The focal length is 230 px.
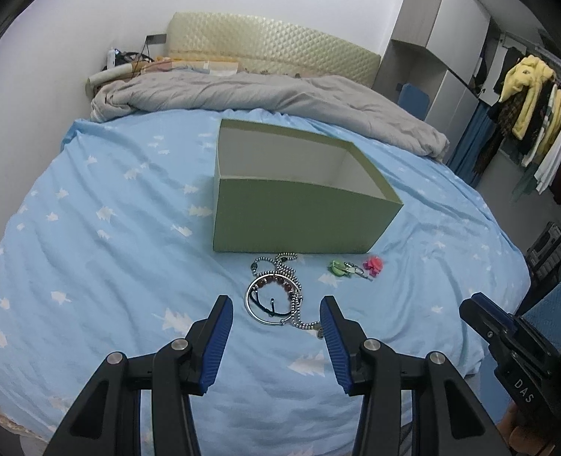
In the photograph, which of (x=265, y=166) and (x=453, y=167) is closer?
(x=265, y=166)

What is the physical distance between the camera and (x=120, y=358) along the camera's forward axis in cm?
5.9

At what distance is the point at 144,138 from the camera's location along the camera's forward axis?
45.8 cm

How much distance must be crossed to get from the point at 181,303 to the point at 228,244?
9.1 cm

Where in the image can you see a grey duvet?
(266, 96)

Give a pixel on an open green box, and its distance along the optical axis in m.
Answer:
(300, 211), 0.262 m

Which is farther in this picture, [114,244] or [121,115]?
[121,115]

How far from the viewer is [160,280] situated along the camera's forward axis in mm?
230

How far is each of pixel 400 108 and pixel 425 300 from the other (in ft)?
4.18

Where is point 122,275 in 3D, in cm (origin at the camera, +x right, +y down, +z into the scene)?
(-18.4, 5.2, 21.8)

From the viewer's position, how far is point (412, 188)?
0.55 meters

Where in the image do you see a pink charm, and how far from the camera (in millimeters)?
[373, 265], 322 millimeters

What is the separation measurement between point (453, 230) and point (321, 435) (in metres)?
0.59

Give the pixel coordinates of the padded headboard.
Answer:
[274,53]

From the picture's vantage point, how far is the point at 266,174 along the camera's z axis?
1.372 ft

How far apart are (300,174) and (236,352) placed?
334 mm

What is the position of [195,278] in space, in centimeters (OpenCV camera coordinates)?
(-9.8, 5.7, 24.7)

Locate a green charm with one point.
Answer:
(337, 268)

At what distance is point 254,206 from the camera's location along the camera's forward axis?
9.51 inches

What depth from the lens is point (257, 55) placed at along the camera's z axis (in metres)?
1.39

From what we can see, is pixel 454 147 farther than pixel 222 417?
Yes

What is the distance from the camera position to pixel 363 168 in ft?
1.22
